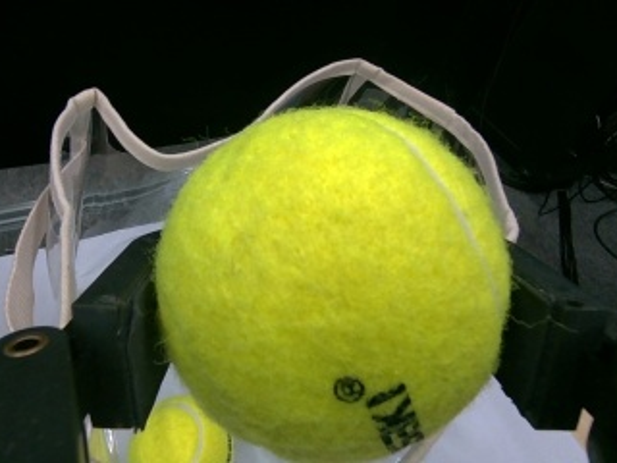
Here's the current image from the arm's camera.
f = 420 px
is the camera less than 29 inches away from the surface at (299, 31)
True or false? False.
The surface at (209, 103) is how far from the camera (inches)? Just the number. 44.7
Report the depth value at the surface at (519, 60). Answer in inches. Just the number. 53.7
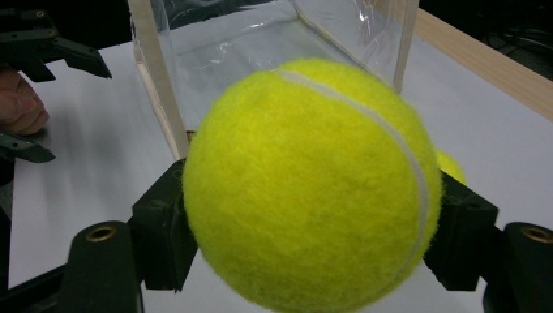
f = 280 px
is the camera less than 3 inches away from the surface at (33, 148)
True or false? False.
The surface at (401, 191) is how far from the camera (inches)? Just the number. 2.0
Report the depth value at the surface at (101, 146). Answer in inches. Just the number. 11.2
